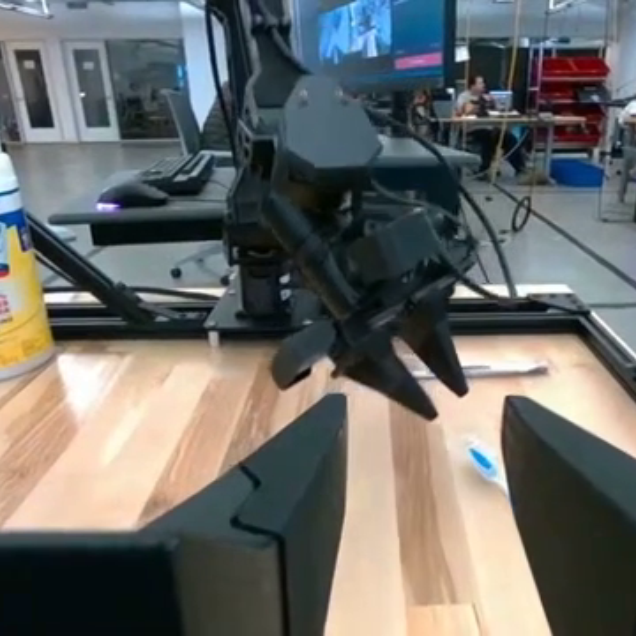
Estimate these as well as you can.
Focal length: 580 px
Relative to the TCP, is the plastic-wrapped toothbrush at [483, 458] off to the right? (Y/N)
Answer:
Y
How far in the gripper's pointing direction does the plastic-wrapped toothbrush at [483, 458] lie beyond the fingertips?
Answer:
26.4 cm in the pointing direction.
